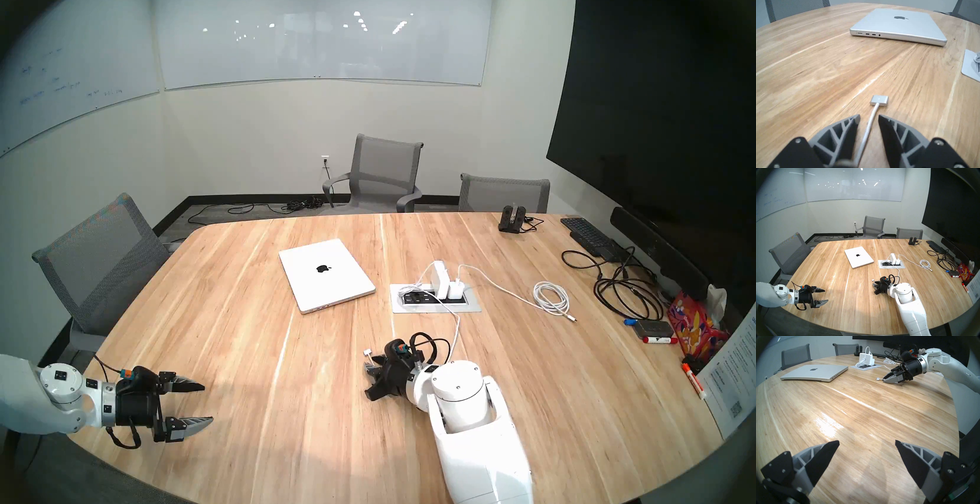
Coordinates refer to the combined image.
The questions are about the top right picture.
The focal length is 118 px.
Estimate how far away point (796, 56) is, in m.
0.214
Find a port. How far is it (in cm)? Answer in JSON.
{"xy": [859, 33], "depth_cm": 26.9}
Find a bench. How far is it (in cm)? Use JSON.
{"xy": [815, 77], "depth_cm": 16.8}
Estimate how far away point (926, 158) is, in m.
0.060
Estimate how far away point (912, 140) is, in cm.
8.4
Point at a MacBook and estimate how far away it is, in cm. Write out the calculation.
Pixel: (899, 25)
Opposite edges: (859, 20), (940, 30)
Span in pixels = √((940 - 859)² + (30 - 20)²) = 82 px
True span ≈ 21.9 cm
Distance from the camera = focal length × true span / span in pixels = 118 × 21.9 / 82 = 31.5 cm
